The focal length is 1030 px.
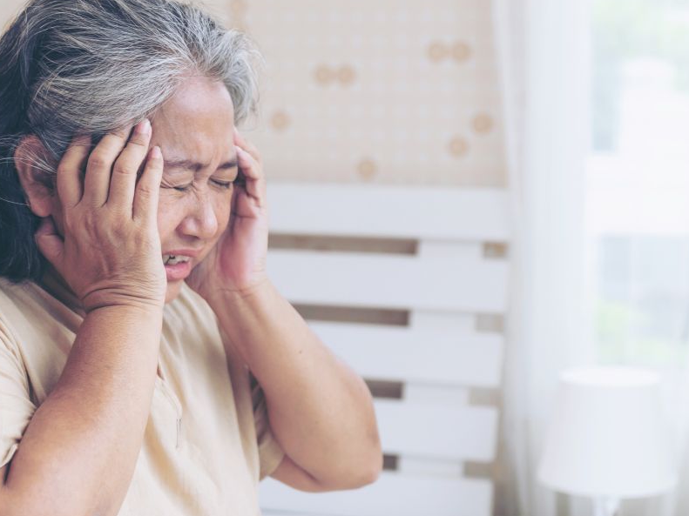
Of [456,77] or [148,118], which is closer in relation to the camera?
[148,118]

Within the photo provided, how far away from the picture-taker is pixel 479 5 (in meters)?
2.37

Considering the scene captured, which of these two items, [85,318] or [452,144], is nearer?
[85,318]

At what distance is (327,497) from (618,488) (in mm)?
689

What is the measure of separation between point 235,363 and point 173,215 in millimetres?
278

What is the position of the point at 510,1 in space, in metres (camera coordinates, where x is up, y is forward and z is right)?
(0.57, 2.31, 0.37)

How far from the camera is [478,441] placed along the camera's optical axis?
2317 millimetres

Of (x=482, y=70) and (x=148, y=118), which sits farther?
(x=482, y=70)

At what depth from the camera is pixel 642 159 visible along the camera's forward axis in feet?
7.59

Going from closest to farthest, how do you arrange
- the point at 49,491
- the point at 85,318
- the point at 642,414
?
the point at 49,491 < the point at 85,318 < the point at 642,414

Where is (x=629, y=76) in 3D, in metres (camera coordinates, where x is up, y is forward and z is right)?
(0.41, 2.33, 0.64)

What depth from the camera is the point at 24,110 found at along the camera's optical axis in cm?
105

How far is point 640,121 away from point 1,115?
1631mm

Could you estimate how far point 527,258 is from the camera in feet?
7.71

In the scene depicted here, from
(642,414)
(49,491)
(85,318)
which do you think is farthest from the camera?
(642,414)

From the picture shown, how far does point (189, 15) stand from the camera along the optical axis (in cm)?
116

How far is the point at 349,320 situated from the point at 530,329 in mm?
441

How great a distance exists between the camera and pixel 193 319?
1.32m

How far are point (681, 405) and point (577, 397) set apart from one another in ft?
1.38

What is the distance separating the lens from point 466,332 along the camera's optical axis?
236 centimetres

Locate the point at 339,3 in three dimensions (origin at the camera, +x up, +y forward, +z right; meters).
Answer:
(0.61, 2.46, -0.01)

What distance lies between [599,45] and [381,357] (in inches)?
34.1

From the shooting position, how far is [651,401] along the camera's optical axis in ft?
6.44
